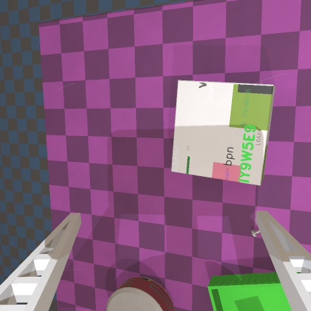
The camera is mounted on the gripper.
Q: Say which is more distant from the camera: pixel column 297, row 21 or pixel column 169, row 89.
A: Pixel column 169, row 89, I'd say.
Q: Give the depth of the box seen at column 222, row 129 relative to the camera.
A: About 300 mm.
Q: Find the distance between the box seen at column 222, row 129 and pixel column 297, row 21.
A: They're about 128 mm apart.
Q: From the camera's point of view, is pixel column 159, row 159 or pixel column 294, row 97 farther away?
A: My answer is pixel column 159, row 159.
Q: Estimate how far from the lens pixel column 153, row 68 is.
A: Somewhere near 362 mm.
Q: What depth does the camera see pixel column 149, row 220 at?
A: Maybe 392 mm.
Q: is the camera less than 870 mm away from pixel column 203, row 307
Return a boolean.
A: true
